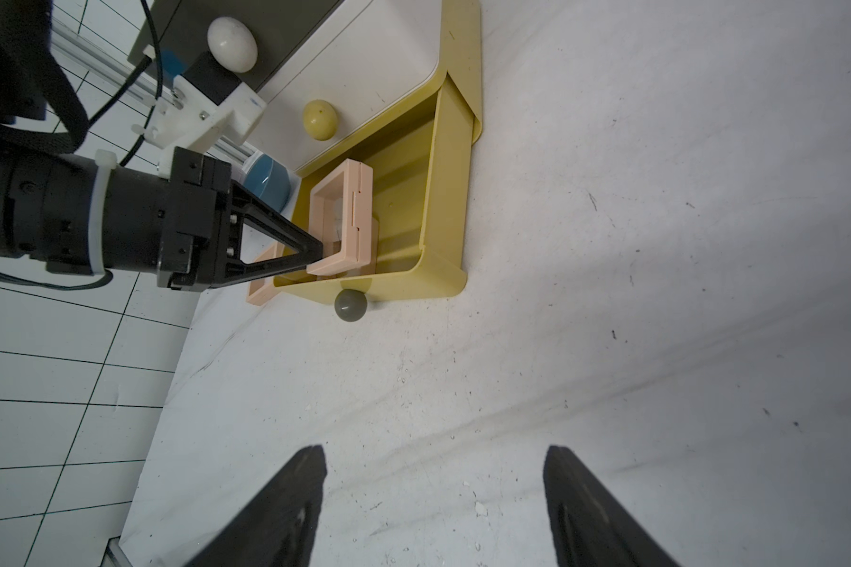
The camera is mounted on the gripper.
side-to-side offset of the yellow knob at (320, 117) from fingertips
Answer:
Left 3.7 inches
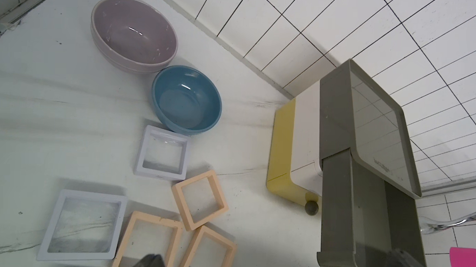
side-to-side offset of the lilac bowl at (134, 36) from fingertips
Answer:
Left 9.0 inches
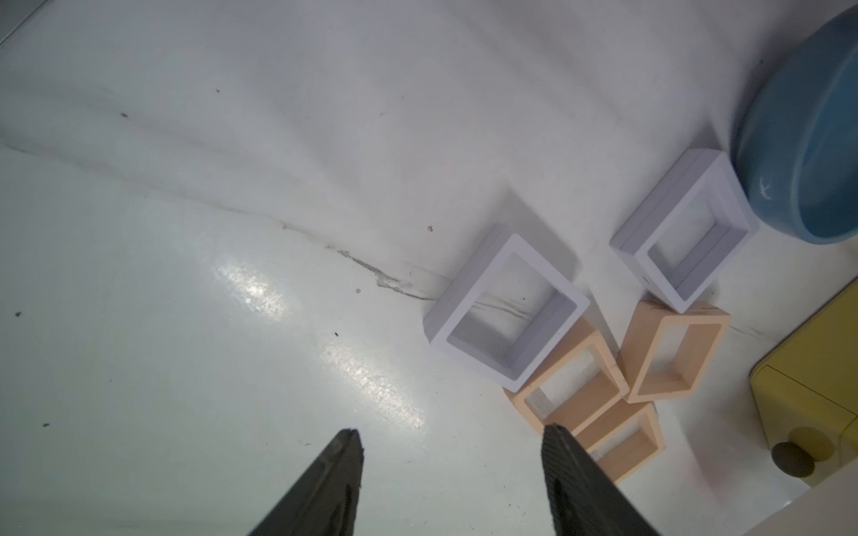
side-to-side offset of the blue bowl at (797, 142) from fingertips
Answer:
Right 6.7 inches
